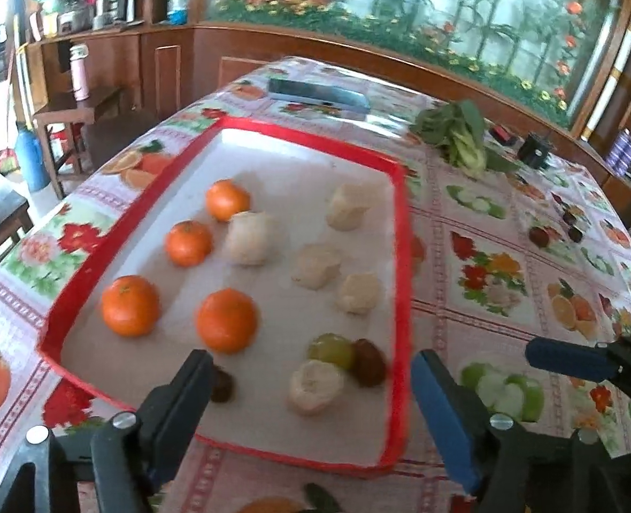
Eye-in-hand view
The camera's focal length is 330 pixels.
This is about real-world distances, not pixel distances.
**How far off is the spot at (252,334) from the spot at (108,272)? No need to be exact.**
Best guess: 11 cm.

**How far off is the spot at (557,133) from the spot at (464,360)? No need to be exact.**
Best guess: 148 cm.

**How far off is the spot at (446,79) from the spot at (332,282)? No need to be exact.**
Best guess: 124 cm.

**farther from camera: the spot at (252,334) than the spot at (557,133)? Answer yes or no.**
No

**distance from camera to the spot at (446,79)? No need to be exact.**
The spot at (446,79) sits about 110 cm away.

**From where this photo was taken, how far away is the spot at (108,272)? No need to be exact.**
It's about 19 cm away.

**Let me know the depth of the spot at (332,282). No need to be exact.**
It's about 23 cm away.

**Of the spot at (588,222) and the spot at (464,360), which has the smaller depth?**
The spot at (464,360) is nearer the lens.

